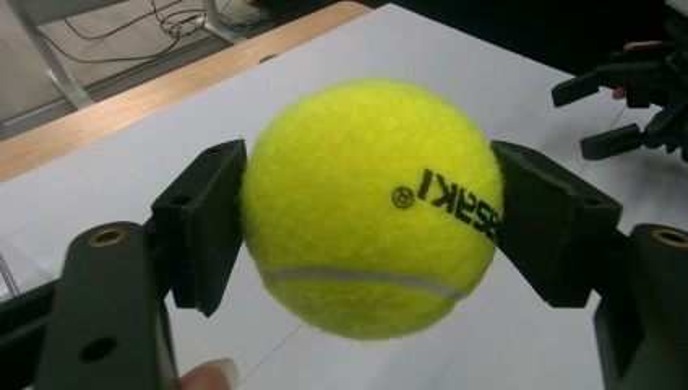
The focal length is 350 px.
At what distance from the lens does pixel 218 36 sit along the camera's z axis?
189.7cm

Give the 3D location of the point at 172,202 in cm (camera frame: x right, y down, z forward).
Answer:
(-3.7, 0.2, 7.7)

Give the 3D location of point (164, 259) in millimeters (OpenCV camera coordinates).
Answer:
(-39, 14, 77)

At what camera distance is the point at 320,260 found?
0.266 ft

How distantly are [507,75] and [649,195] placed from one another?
22.5 centimetres

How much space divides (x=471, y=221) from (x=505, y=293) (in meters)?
0.22

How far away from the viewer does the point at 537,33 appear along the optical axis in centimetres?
90.8

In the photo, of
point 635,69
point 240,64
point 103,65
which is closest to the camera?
point 635,69

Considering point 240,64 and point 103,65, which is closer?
point 240,64

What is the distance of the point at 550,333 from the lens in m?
0.25

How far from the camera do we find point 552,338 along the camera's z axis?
251 mm

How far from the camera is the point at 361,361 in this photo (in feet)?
0.78

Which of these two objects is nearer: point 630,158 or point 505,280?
point 505,280

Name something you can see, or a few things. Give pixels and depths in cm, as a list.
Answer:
- tennis ball (369, 208): 7.8 cm

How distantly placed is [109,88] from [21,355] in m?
1.92

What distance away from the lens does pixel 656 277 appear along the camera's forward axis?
6.1 centimetres

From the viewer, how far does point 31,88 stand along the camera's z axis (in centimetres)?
157.9

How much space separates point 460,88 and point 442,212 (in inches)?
16.53
